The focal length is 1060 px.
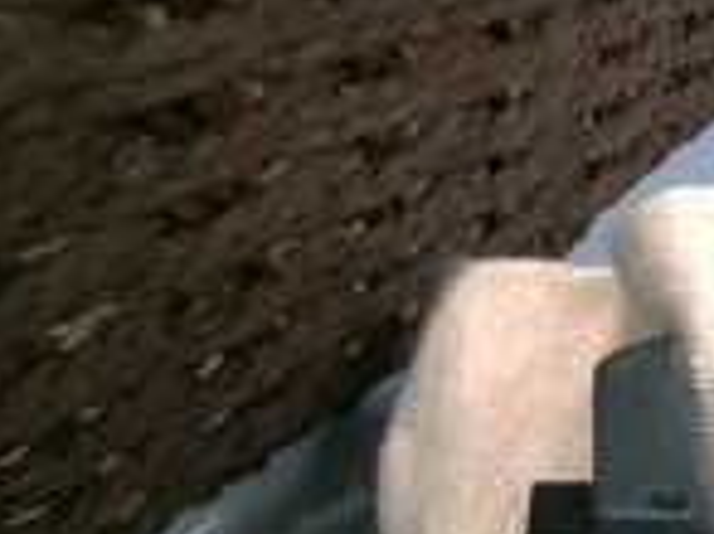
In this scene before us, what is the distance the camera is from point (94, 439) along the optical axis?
132 millimetres

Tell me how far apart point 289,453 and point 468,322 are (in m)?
0.065

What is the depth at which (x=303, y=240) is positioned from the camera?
0.462ft

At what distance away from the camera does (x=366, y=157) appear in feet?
0.465

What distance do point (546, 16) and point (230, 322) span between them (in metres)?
0.063

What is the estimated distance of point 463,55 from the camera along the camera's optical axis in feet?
0.475

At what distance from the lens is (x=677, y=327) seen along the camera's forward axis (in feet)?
0.348

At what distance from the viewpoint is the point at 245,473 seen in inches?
6.37

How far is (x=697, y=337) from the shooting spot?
0.340ft

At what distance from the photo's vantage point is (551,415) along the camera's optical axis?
112mm

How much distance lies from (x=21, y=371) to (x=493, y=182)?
0.079 m

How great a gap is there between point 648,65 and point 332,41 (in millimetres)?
83

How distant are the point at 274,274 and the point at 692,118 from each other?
0.116 meters

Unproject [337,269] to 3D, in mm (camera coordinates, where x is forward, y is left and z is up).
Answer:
(150, 2, -1)

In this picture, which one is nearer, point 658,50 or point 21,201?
point 21,201

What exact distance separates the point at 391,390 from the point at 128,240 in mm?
71

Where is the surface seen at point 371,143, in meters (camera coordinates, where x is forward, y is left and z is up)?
(0.140, -0.003, 0.016)

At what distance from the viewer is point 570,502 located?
8.7 centimetres

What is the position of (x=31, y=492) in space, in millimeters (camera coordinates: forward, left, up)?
(130, 36, -26)
